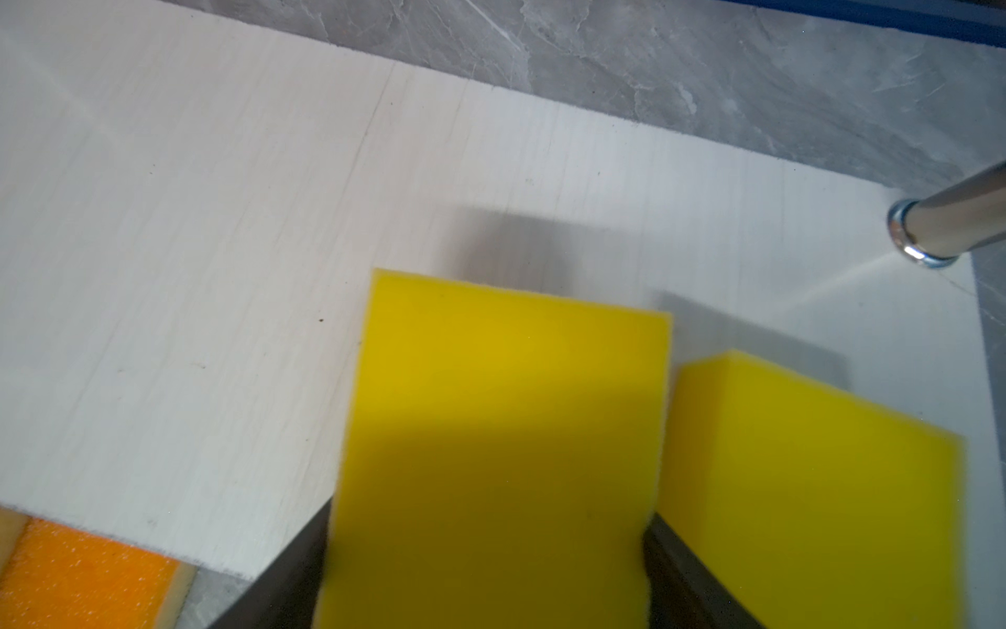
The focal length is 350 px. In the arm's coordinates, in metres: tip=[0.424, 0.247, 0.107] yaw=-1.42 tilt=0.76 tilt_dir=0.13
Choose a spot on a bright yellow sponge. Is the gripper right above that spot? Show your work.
Bright yellow sponge: pixel (490, 435)
Going straight down, the gripper lands at: (487, 505)
Error right in the picture ≈ 0.001 m
Error up in the picture ≈ 0.017 m
Picture right, in the arm's axes = (cos(yaw), sin(yaw)) = (cos(-1.42), sin(-1.42)) = (0.150, -0.989)
Picture up, in the arm's axes = (-sin(yaw), cos(yaw)) = (0.989, 0.150)
Move = error right × picture right + error up × picture up = 0.001 × (0.150, -0.989) + 0.017 × (0.989, 0.150) = (0.017, 0.002) m
Target = tip + move = (0.424, 0.247) + (0.017, 0.002) = (0.441, 0.249) m
Distance to move = √(0.017² + 0.002²) = 0.017 m
Lined up (within 0.02 m)? 0.017 < 0.02, so yes
